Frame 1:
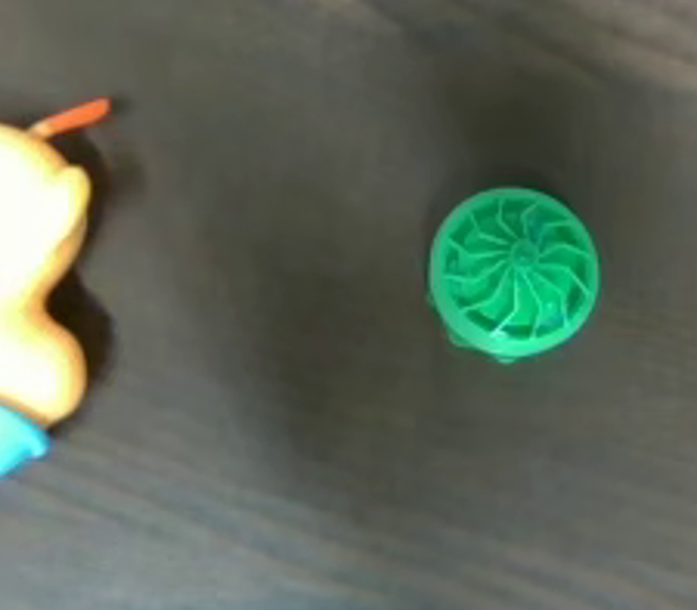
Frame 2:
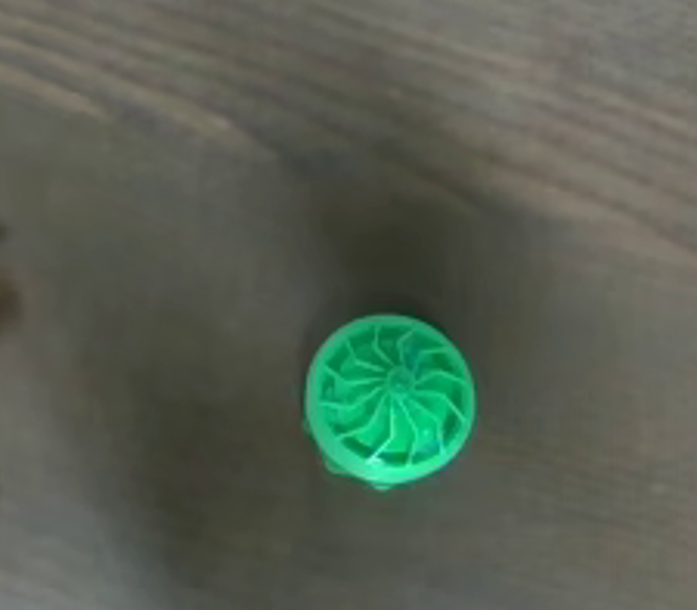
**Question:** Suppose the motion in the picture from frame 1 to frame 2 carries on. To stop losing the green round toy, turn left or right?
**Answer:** left

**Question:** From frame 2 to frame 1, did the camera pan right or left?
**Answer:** left

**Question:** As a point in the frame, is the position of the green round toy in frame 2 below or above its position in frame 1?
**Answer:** below

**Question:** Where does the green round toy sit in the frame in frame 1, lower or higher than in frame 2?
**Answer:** higher

